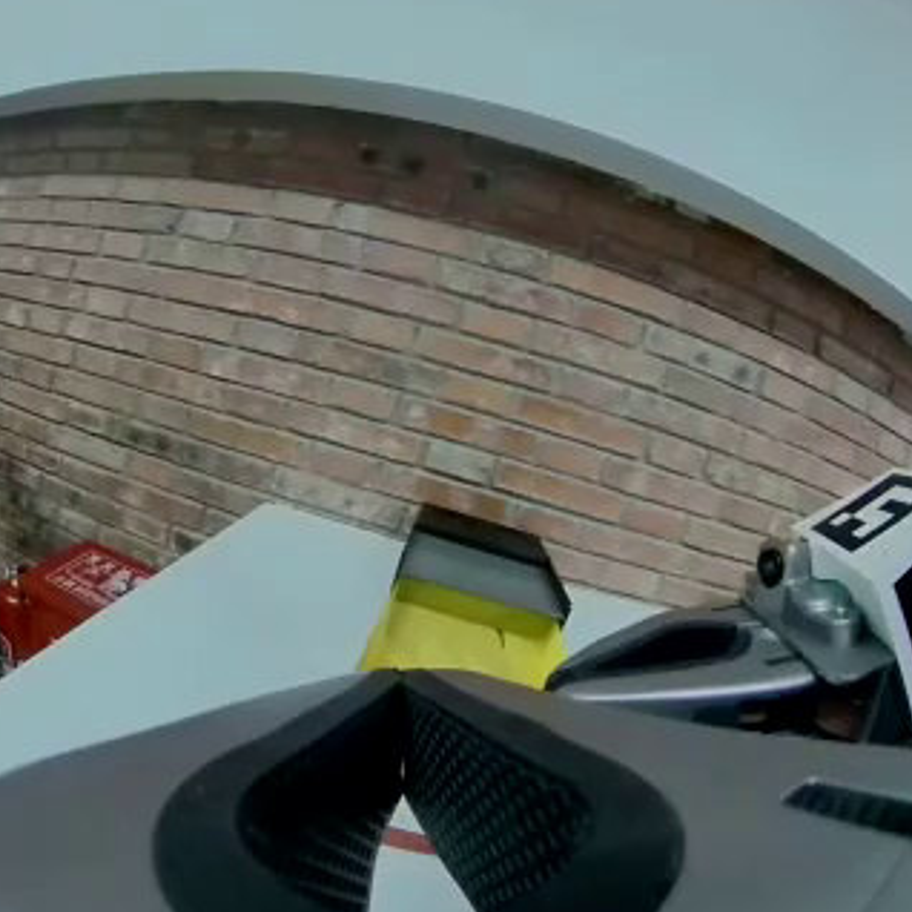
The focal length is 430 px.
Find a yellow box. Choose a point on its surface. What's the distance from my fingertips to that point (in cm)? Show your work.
Where the fingertips would meet: pixel (425, 662), depth ≈ 11.0 cm
Yellow box: pixel (463, 635), depth ≈ 47.4 cm
Ahead = object depth - fingertip depth = 47.4 - 11.0 = 36.4 cm
Right of the fingertips ≈ 7.0 cm
Down from the fingertips ≈ 14.4 cm
Total distance = √(ahead² + right² + down²) = √(36.4² + 7.0² + 14.4²) = 39.8 cm
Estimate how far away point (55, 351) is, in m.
0.763
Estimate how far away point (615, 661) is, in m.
0.179
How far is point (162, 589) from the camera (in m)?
0.405
